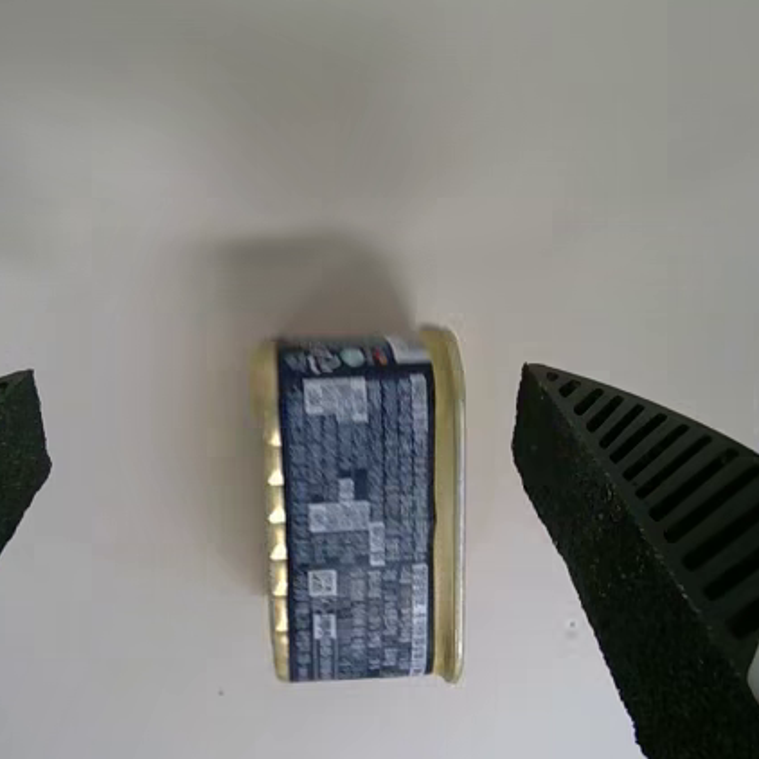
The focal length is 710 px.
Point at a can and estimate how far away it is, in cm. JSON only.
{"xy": [364, 416], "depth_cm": 18.8}
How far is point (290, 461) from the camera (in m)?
0.188
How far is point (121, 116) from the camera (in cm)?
20.1
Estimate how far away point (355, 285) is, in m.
0.221
